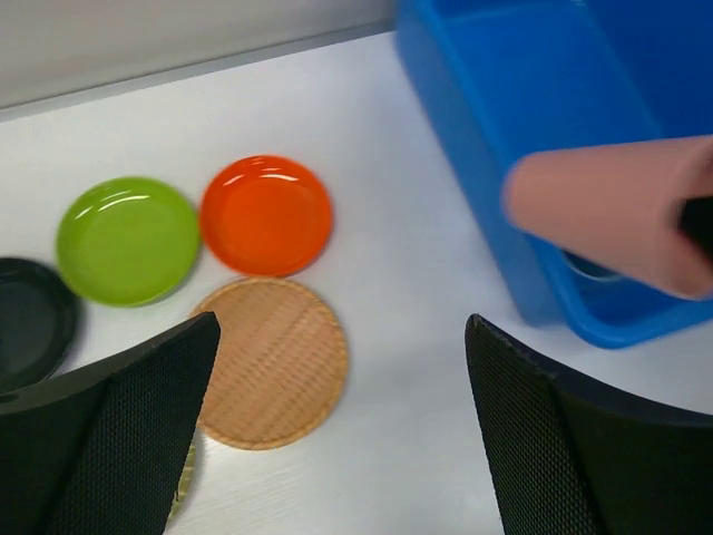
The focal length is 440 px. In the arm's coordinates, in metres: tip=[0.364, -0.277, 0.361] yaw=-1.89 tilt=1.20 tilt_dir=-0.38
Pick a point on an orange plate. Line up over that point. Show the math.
Orange plate: pixel (267, 214)
Going straight down, the gripper lands at: (310, 383)
Gap right in the image ≈ -0.056 m
Gap up in the image ≈ 0.191 m
Image right, in the arm's axes = (cos(yaw), sin(yaw)) = (cos(-1.89), sin(-1.89)) = (-0.314, -0.949)
Image up, in the arm's axes = (-sin(yaw), cos(yaw)) = (0.949, -0.314)
Move = gap right × image right + gap up × image up = -0.056 × (-0.314, -0.949) + 0.191 × (0.949, -0.314) = (0.199, -0.007) m
New position = tip + move = (0.364, -0.277) + (0.199, -0.007) = (0.563, -0.284) m
Distance to move = √(0.199² + (-0.007)²) = 0.199 m
Lined up already (within 0.02 m)? 0.199 ≥ 0.02, so no
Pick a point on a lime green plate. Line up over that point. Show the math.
Lime green plate: pixel (128, 240)
Going straight down, the gripper lands at: (310, 383)
Gap right in the image ≈ -0.208 m
Gap up in the image ≈ 0.152 m
Image right, in the arm's axes = (cos(yaw), sin(yaw)) = (cos(-1.89), sin(-1.89)) = (-0.314, -0.949)
Image up, in the arm's axes = (-sin(yaw), cos(yaw)) = (0.949, -0.314)
Move = gap right × image right + gap up × image up = -0.208 × (-0.314, -0.949) + 0.152 × (0.949, -0.314) = (0.210, 0.150) m
New position = tip + move = (0.364, -0.277) + (0.210, 0.150) = (0.574, -0.127) m
Distance to move = √(0.210² + 0.150²) = 0.258 m
Lined up already (within 0.02 m)? 0.258 ≥ 0.02, so no
